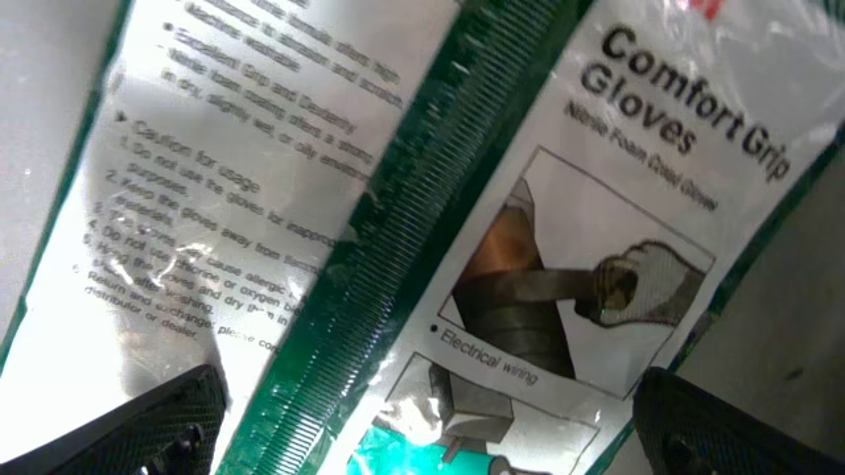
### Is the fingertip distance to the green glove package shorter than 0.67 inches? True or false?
false

